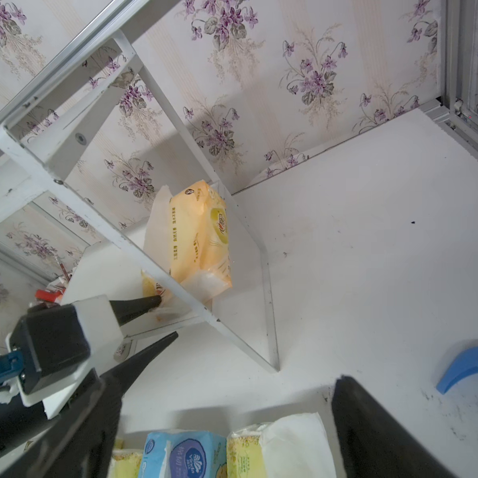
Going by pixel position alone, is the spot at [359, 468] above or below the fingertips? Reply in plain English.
In the picture, the spot at [359, 468] is below the fingertips.

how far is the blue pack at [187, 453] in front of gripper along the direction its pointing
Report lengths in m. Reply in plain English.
The forward offset of the blue pack at [187, 453] from the gripper's fingertips along the tool axis is 0.100 m.

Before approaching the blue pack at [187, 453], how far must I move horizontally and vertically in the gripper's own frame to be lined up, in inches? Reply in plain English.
To center the blue pack at [187, 453] on the tool axis, the gripper moves 1.5 in to the left and 9.4 in down.

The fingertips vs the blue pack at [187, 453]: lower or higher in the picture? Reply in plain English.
In the picture, the fingertips appear higher than the blue pack at [187, 453].

